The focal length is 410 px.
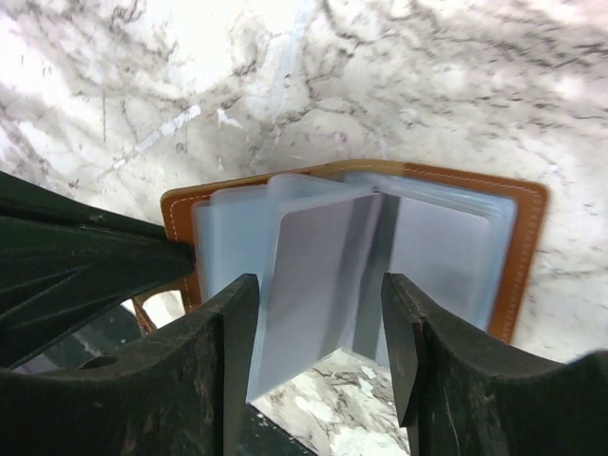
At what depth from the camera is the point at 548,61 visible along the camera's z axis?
137 mm

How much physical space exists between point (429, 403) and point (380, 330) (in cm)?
12.5

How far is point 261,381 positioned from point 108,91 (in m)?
0.20

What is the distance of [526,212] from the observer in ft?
0.50

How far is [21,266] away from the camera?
137mm

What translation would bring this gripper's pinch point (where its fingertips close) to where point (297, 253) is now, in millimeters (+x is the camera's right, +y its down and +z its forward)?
(-9, -10, 1)

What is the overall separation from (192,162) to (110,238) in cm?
10.4

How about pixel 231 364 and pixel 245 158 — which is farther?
pixel 245 158

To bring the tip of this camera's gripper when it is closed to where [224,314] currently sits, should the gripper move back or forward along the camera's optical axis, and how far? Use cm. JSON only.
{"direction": "back", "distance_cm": 4.5}

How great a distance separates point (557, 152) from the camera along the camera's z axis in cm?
14.3

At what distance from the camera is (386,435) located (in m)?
0.23

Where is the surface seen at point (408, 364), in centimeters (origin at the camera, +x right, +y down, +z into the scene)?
(2.6, 3.4, 10.0)

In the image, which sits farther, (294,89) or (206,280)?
(294,89)

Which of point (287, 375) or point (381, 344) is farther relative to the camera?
point (381, 344)

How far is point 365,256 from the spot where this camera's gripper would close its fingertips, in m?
0.05

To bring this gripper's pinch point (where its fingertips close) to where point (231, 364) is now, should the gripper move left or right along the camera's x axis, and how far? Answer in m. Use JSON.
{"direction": "left", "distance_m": 0.025}

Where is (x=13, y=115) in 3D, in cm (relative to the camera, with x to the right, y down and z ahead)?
(-21.5, -8.4, 32.3)

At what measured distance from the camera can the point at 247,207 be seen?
15.3 cm

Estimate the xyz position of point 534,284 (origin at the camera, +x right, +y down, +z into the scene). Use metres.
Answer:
(0.095, 0.023, 0.161)

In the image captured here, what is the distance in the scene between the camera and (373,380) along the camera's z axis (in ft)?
0.72

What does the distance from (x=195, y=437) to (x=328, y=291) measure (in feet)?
0.33

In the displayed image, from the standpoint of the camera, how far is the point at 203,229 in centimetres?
15.7

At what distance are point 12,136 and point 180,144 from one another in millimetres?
179

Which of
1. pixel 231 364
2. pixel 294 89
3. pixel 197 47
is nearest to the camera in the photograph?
pixel 231 364

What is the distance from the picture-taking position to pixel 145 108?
0.25 m

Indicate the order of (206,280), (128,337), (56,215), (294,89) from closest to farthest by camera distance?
1. (56,215)
2. (206,280)
3. (294,89)
4. (128,337)

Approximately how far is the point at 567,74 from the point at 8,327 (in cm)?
21.3
